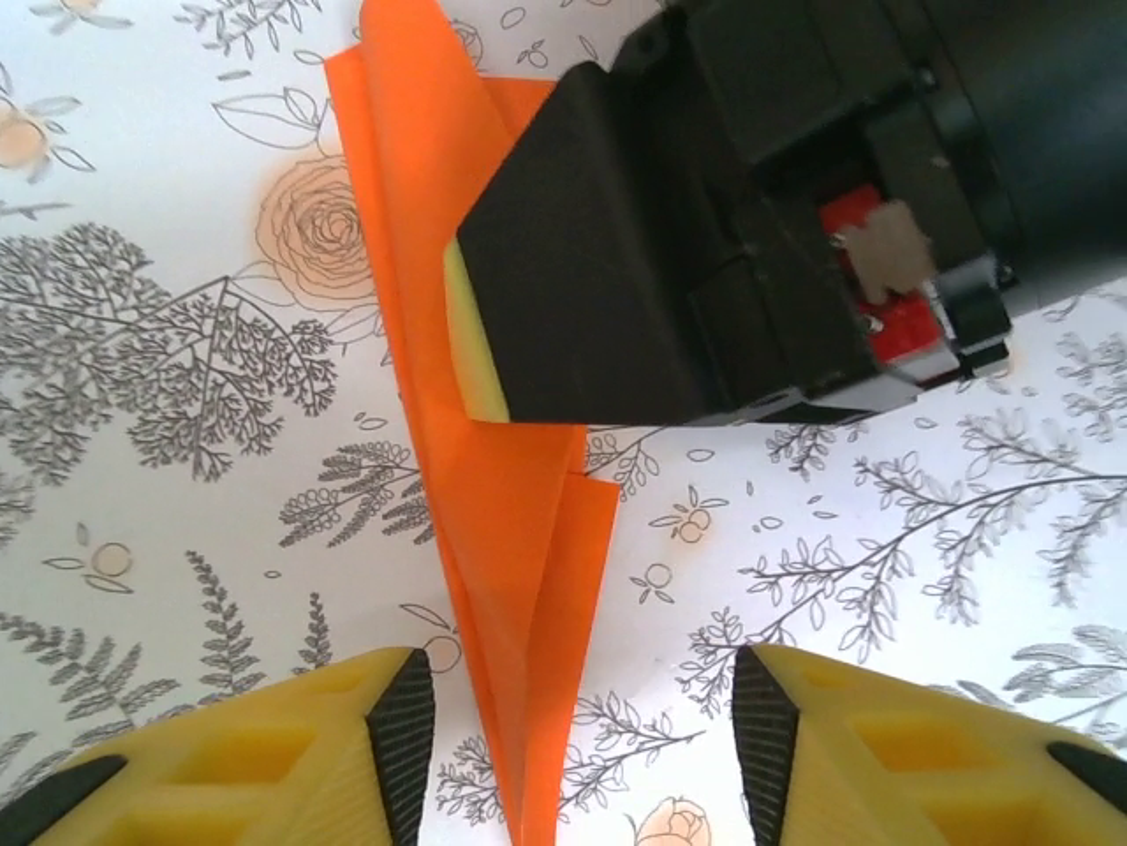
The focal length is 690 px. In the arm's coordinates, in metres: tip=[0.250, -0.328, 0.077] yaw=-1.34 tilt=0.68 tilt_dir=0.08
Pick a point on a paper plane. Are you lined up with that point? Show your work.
Paper plane: at (513, 512)
Going straight down, the gripper lands at: (548, 639)
Error right in the image ≈ -0.008 m
Error up in the image ≈ 0.027 m
Image right, in the arm's axes = (cos(yaw), sin(yaw)) = (cos(-1.34), sin(-1.34)) = (0.229, -0.973)
Image up, in the arm's axes = (-sin(yaw), cos(yaw)) = (0.973, 0.229)
Move = error right × image right + error up × image up = -0.008 × (0.229, -0.973) + 0.027 × (0.973, 0.229) = (0.024, 0.014) m
New position = tip + move = (0.250, -0.328) + (0.024, 0.014) = (0.274, -0.314) m
Length of the move = √(0.024² + 0.014²) = 0.028 m
Lined up (within 0.02 m)? 0.028 ≥ 0.02, so no
